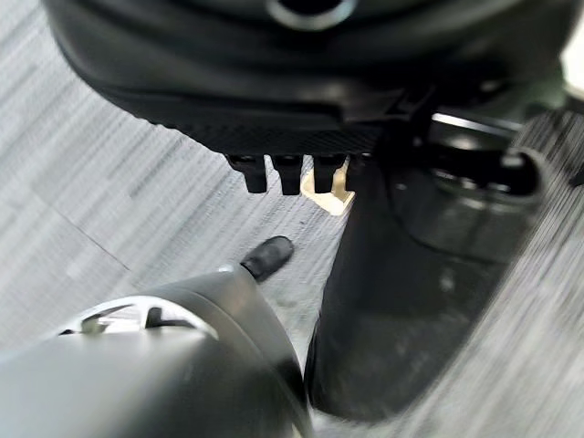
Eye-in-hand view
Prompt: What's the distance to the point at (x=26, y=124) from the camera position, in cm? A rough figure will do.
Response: 62 cm

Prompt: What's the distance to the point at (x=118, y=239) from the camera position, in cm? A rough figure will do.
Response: 59 cm

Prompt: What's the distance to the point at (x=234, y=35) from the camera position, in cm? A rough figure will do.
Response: 4 cm

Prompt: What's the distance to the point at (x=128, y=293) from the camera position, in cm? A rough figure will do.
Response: 58 cm

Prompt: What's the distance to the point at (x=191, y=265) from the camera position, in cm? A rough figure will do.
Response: 58 cm

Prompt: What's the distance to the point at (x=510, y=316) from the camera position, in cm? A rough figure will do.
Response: 57 cm

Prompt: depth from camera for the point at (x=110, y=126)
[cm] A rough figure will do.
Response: 62 cm

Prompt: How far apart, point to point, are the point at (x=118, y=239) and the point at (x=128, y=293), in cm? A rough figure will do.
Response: 12 cm

